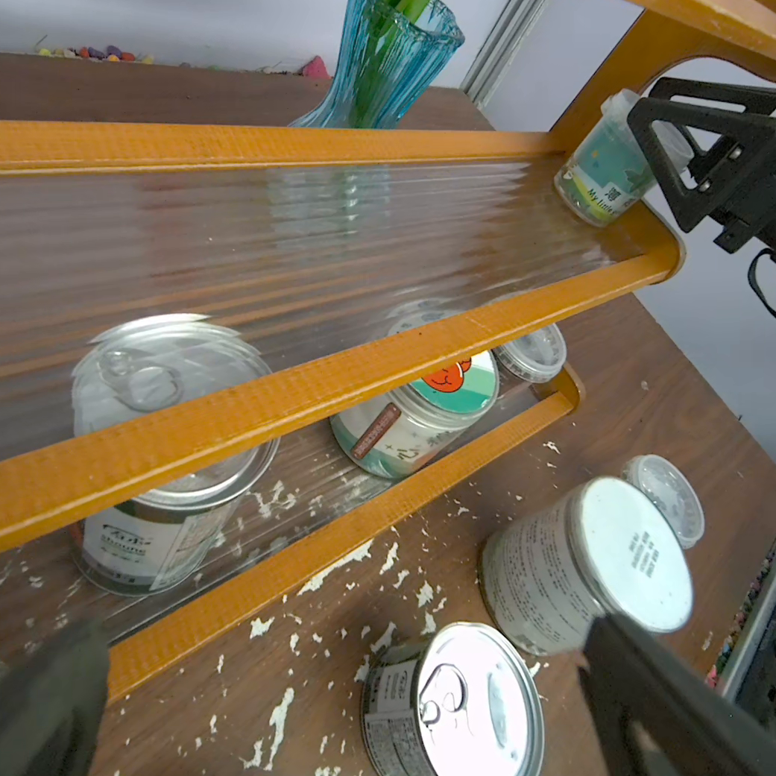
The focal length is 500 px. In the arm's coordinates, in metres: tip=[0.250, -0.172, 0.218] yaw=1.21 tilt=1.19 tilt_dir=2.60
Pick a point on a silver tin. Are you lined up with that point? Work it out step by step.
Silver tin: pixel (451, 695)
Going straight down, the gripper lands at: (172, 731)
Error right in the picture ≈ 0.123 m
Error up in the picture ≈ 0.013 m
Picture right, in the arm's axes = (cos(yaw), sin(yaw)) = (cos(1.21), sin(1.21)) = (0.353, 0.936)
Picture up, in the arm's axes = (-sin(yaw), cos(yaw)) = (-0.936, 0.353)
Move = error right × picture right + error up × picture up = 0.123 × (0.353, 0.936) + 0.013 × (-0.936, 0.353) = (0.031, 0.120) m
Goal = tip + move = (0.250, -0.172) + (0.031, 0.120) = (0.281, -0.052) m
Length of the move = √(0.031² + 0.120²) = 0.124 m
Lined up (within 0.02 m)? 0.124 ≥ 0.02, so no
